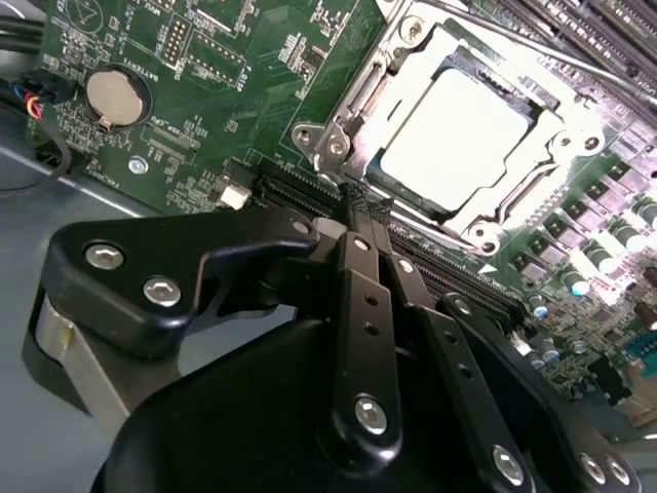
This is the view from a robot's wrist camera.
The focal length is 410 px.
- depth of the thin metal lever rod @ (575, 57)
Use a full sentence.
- The camera is separated from the thin metal lever rod @ (575, 57) by 136 millimetres.
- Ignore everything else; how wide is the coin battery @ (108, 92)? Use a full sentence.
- The coin battery @ (108, 92) has a width of 23 millimetres.
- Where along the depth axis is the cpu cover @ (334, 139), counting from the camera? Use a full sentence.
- The z-distance from the camera to the cpu cover @ (334, 139) is 150 millimetres.
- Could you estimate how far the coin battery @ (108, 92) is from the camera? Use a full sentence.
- From the viewpoint of this photo, the coin battery @ (108, 92) is 145 millimetres away.
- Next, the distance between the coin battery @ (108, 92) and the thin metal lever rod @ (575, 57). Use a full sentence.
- The Euclidean distance from the coin battery @ (108, 92) to the thin metal lever rod @ (575, 57) measures 163 millimetres.
